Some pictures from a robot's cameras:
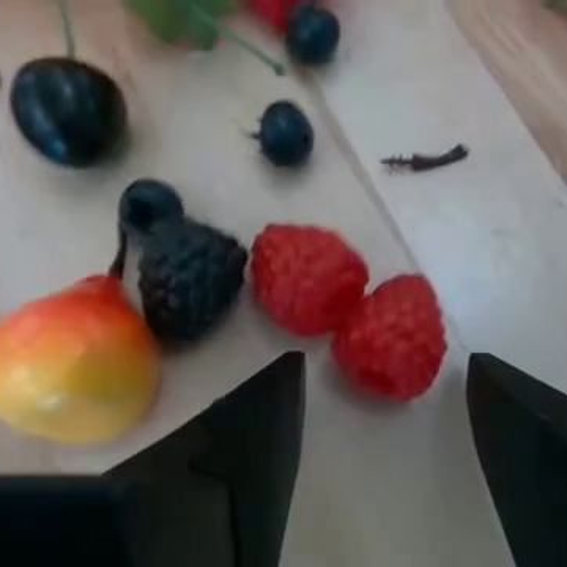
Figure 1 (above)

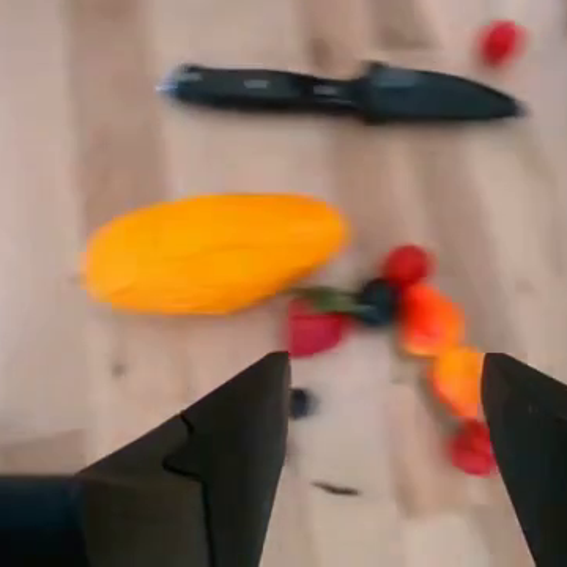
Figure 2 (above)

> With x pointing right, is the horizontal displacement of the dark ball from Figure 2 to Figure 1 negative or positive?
negative
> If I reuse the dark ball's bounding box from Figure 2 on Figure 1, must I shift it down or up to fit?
up
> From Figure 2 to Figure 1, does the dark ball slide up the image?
yes
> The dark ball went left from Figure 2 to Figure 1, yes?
yes
